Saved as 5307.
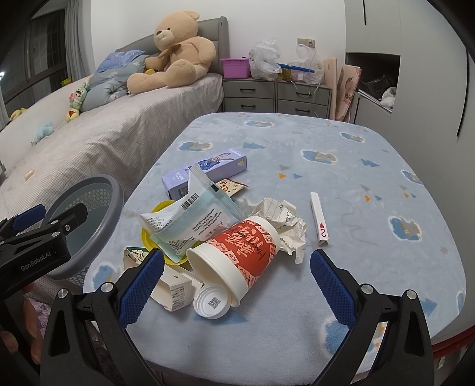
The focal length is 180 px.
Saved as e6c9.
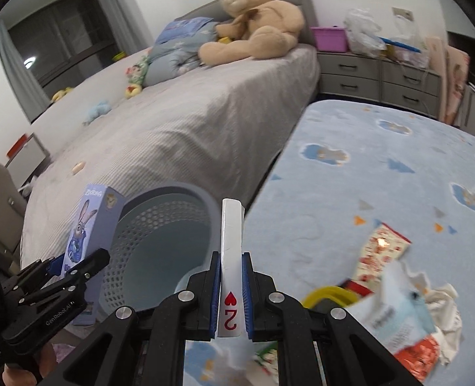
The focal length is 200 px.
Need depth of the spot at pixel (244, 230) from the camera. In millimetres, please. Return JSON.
{"value_mm": 262}
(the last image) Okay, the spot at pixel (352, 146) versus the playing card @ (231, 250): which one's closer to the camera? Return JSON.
{"value": "playing card @ (231, 250)"}
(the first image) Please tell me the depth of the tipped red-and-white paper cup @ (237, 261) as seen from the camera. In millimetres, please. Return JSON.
{"value_mm": 148}
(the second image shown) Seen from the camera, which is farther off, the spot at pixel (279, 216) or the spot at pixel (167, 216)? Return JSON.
{"value": "spot at pixel (167, 216)"}
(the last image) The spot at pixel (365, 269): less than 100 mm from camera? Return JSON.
{"value": false}
